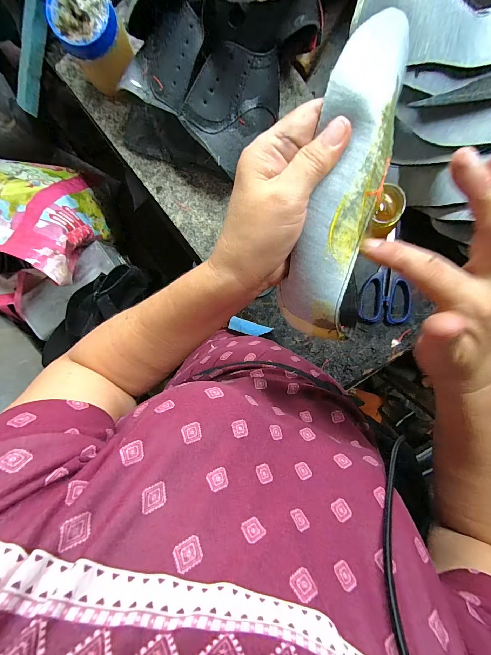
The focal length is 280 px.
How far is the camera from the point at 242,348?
0.395 meters

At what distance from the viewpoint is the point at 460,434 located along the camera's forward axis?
233 mm

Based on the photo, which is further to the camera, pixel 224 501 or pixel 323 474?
pixel 323 474

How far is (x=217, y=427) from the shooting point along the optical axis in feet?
0.653

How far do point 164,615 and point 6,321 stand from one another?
0.745 metres

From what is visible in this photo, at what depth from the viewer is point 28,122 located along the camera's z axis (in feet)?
2.028

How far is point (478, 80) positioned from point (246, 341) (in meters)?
0.394

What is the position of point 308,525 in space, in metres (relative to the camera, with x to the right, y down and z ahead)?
(0.041, 0.130, 0.178)

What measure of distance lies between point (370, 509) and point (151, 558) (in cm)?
15.6

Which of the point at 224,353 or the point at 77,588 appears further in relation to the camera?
the point at 224,353

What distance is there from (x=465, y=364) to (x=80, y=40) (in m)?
0.512

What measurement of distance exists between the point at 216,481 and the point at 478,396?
20.9 centimetres

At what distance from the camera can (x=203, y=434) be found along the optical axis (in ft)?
0.623

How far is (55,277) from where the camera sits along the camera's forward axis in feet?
1.577

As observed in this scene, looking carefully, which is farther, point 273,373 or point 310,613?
point 273,373

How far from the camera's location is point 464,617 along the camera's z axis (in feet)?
0.587

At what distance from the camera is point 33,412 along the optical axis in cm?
18.6

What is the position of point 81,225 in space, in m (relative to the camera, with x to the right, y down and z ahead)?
(-0.312, -0.194, 0.539)

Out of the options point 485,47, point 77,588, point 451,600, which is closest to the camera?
point 77,588

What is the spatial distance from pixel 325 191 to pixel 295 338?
0.302 meters

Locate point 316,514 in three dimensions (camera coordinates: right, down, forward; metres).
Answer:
(0.049, 0.130, 0.188)

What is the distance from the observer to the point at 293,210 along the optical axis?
6.53 inches

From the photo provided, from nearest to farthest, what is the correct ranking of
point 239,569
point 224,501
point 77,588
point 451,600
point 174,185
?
point 77,588, point 239,569, point 224,501, point 451,600, point 174,185
